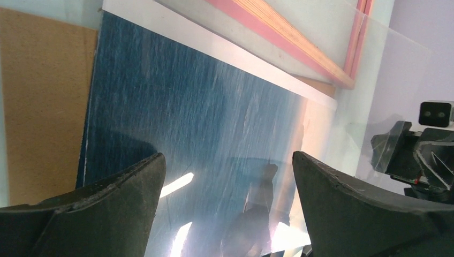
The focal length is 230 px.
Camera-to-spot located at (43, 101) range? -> 102 mm.
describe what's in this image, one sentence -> Two dark gripper fingers reach over a shiny dark blue panel with a white edge, with a brown surface to its left and a black device at the right.
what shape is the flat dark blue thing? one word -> Rectangular
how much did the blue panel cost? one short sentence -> I can't tell its price from the photo.
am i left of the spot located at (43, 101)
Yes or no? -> No.
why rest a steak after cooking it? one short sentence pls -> Resting helps the meat hold on to its juices when it's cut.
